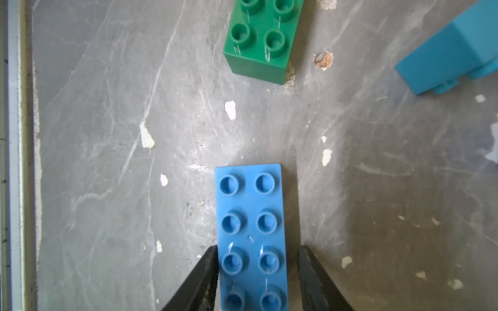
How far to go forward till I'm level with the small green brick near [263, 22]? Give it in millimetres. around 37mm
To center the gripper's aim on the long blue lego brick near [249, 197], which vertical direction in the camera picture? up
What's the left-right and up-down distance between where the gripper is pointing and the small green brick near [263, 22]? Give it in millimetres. right by 3mm / up by 104mm
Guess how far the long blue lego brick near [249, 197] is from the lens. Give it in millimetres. around 83mm
